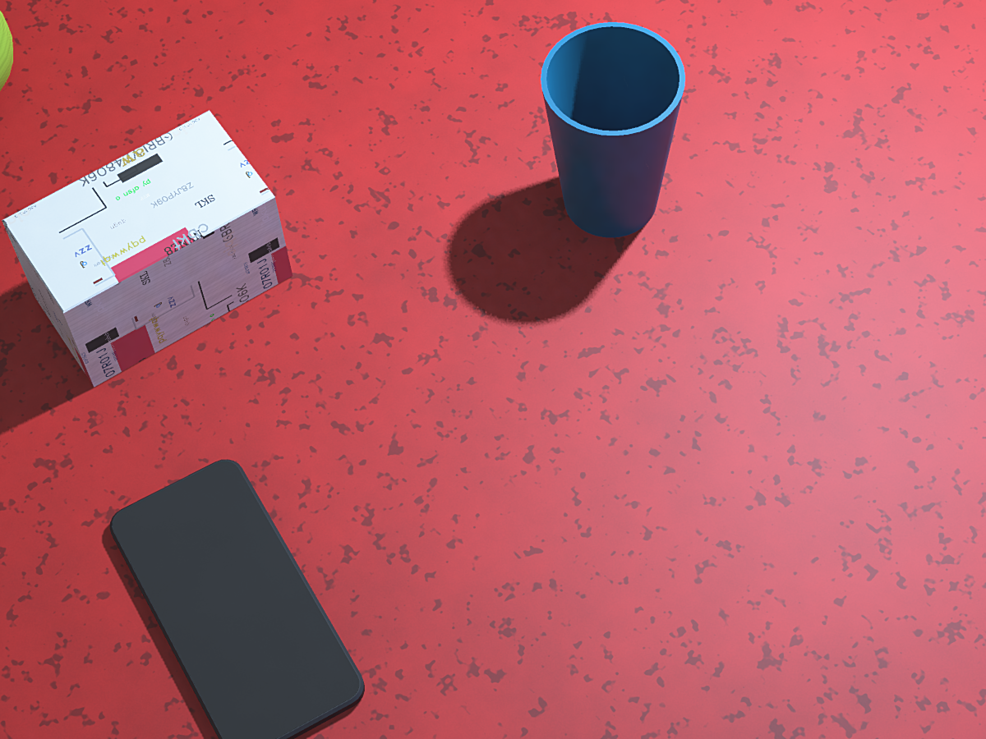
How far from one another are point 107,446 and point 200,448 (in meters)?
0.051

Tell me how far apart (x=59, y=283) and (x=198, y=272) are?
7.6 cm

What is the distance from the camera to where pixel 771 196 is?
1.155 meters

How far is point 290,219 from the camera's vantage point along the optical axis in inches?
45.66

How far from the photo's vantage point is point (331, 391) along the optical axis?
3.610 ft

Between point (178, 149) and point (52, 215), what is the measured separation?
7.6cm

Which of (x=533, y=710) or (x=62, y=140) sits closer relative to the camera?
(x=533, y=710)

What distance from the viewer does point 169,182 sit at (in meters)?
1.080

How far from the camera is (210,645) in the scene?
1.018m

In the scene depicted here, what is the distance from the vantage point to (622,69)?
43.54 inches

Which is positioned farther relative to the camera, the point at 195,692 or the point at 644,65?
the point at 644,65

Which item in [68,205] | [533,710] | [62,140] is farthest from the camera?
[62,140]

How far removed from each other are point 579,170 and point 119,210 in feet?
0.809

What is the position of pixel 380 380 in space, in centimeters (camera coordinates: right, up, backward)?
(-6.2, -0.6, -110.3)

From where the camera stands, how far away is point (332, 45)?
48.21 inches

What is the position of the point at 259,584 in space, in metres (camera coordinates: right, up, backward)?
(-0.120, -0.110, -1.034)

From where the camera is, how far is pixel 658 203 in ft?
3.791
